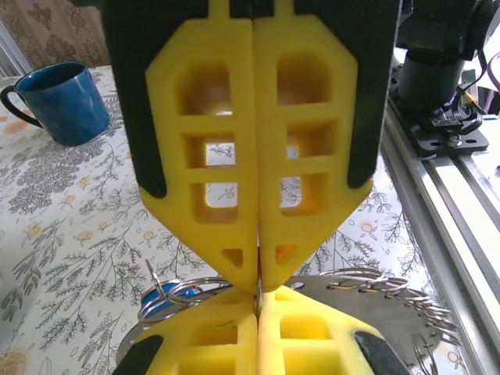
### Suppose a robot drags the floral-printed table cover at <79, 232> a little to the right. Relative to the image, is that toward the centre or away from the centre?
toward the centre

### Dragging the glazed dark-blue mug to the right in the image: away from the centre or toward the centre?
toward the centre

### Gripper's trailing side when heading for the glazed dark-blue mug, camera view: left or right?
right

